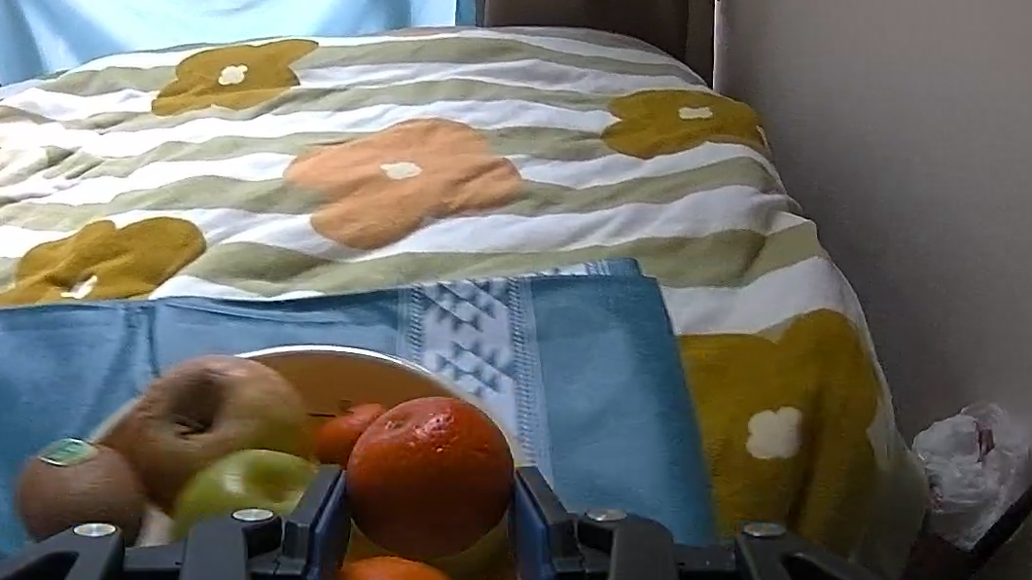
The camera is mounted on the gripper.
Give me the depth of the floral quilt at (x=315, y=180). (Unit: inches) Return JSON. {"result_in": 34.9}
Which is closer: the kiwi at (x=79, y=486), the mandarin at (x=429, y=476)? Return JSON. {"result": "mandarin"}
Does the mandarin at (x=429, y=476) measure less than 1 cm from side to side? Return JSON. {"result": false}
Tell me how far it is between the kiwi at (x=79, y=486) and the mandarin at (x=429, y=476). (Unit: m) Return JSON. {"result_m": 0.166}
